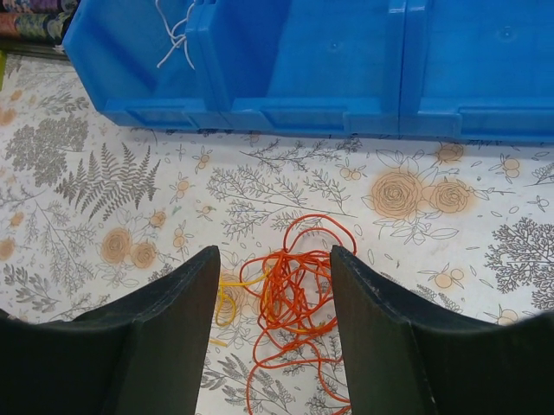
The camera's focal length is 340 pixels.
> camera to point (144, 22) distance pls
15.3 inches
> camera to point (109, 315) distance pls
2.9 inches
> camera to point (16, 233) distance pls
16.7 inches
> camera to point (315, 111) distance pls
10.8 inches
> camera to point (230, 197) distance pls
13.2 inches
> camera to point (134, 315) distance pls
3.0 inches
